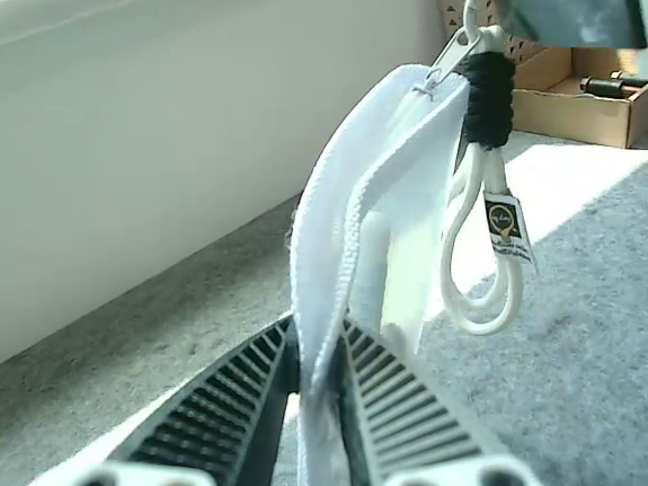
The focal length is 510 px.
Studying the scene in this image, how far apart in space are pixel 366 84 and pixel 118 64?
0.889ft

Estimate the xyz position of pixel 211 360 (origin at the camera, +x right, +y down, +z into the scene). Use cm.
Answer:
(-8.9, 9.2, 39.9)

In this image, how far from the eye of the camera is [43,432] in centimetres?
38.0

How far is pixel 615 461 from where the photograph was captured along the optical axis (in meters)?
0.26

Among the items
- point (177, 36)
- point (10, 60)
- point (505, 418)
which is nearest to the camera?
point (505, 418)

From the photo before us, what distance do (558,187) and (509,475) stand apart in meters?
0.46

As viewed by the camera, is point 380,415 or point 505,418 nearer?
point 380,415

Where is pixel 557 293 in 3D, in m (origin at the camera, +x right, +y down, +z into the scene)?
(0.169, 0.037, 0.370)

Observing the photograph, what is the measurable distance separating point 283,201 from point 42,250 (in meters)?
0.24

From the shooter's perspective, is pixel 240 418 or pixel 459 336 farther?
pixel 459 336

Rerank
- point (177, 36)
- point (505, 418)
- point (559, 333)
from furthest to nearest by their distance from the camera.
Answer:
point (177, 36) → point (559, 333) → point (505, 418)

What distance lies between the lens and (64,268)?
46.7 cm

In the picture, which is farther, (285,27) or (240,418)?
(285,27)

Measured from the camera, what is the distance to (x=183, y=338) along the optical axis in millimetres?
430

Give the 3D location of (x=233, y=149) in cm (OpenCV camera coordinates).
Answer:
(-9.2, -9.5, 51.9)

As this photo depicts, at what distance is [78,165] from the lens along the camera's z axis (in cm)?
44.3

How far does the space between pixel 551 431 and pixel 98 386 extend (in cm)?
33.0

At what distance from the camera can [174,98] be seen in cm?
46.9

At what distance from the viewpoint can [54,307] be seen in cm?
47.4

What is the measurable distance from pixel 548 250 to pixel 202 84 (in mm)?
339

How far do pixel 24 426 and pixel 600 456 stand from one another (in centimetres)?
39.5

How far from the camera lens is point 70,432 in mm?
373

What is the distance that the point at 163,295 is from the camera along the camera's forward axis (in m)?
0.49
